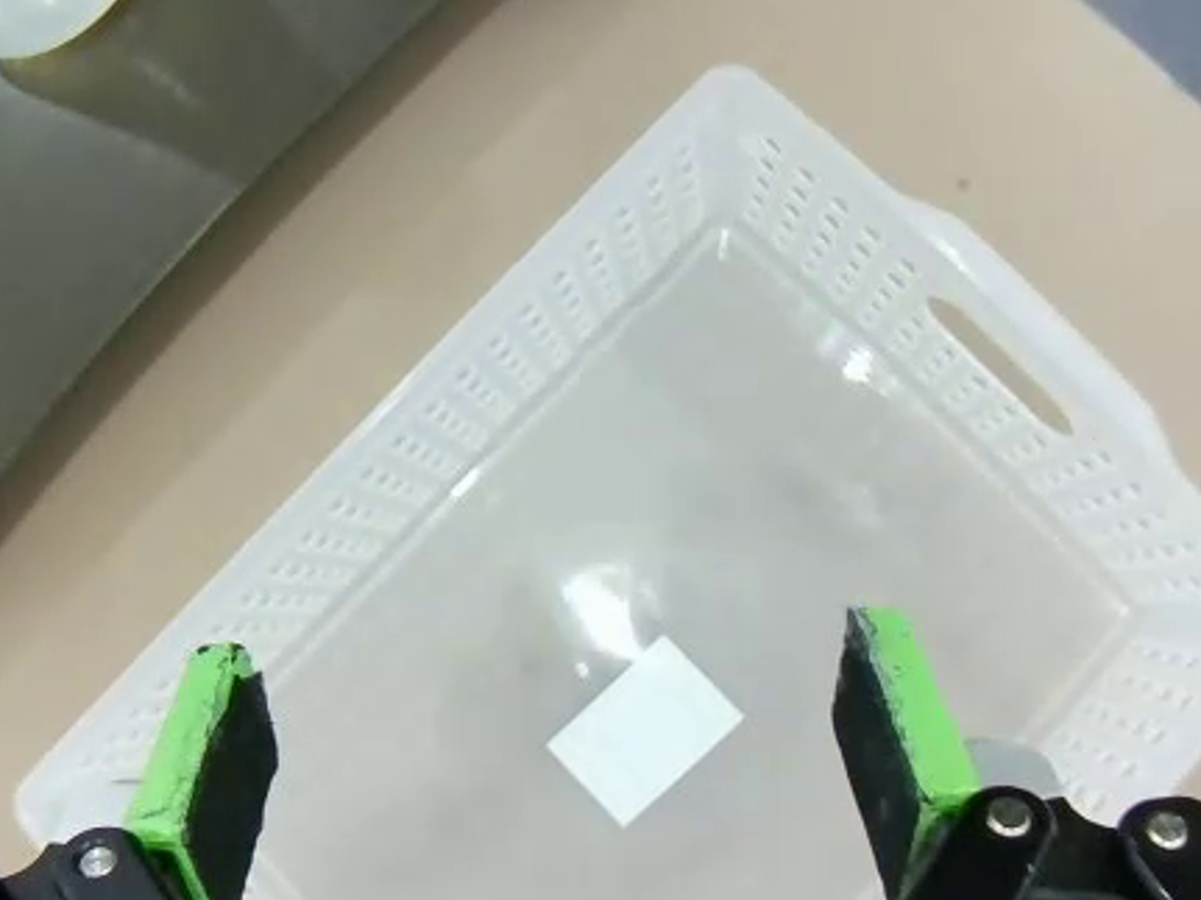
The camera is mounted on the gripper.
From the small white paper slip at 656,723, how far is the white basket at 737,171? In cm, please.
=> 16.8
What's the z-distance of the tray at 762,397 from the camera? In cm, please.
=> 30.8
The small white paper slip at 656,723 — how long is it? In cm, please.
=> 5.2
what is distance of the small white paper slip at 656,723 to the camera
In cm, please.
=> 30.0
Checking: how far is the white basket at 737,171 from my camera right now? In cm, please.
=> 28.6
